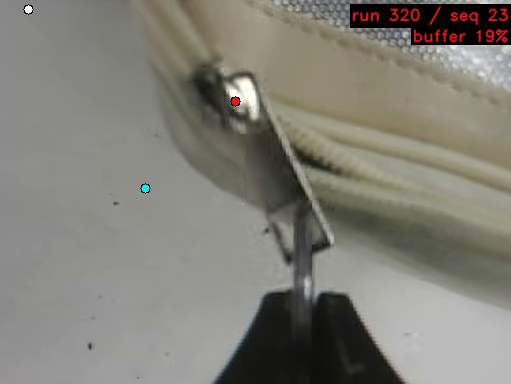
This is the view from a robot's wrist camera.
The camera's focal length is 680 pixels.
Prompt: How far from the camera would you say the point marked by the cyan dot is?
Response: 0.239 m.

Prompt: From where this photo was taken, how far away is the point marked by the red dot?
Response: 0.101 m.

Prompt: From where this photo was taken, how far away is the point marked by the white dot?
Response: 0.237 m.

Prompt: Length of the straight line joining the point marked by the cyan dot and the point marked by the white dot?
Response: 0.074 m.

